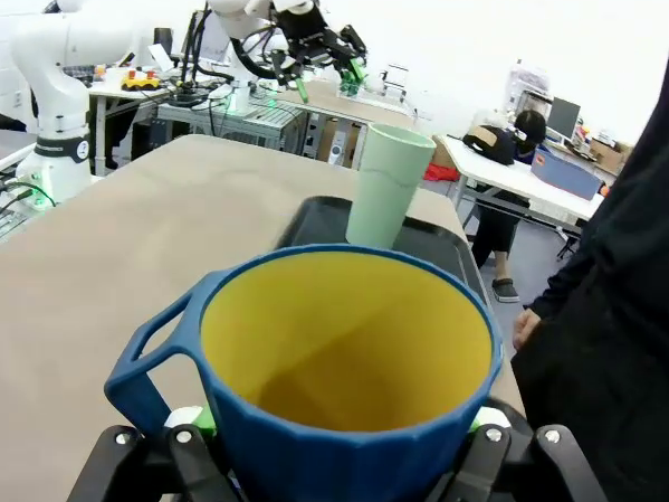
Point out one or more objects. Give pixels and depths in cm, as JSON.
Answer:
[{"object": "tumbler", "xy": [386, 185], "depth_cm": 47.9}, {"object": "mug", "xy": [347, 369], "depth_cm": 13.5}]

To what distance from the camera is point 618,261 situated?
1.136 ft

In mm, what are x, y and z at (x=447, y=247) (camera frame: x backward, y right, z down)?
(-605, 173, -6)

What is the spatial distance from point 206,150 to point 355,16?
399.9 cm

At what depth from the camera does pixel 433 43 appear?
4.051 metres

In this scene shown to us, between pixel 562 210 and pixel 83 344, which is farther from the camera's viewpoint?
pixel 562 210

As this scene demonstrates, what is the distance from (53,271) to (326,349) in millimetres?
370

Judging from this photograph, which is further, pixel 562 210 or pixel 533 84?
pixel 533 84

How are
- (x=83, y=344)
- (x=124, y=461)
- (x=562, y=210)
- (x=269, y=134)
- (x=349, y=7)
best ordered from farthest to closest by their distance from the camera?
(x=349, y=7)
(x=269, y=134)
(x=562, y=210)
(x=83, y=344)
(x=124, y=461)

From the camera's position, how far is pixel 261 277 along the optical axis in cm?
11.2

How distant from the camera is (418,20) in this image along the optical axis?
3.931 meters

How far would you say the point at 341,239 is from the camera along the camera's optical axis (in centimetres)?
55.1

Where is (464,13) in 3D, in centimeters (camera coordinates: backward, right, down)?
(-386.0, 146.3, -268.3)

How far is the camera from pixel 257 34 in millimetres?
649

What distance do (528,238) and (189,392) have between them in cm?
348.2

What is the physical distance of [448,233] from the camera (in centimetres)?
63.4

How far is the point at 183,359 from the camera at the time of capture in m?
0.309

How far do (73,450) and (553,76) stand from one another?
5203 mm
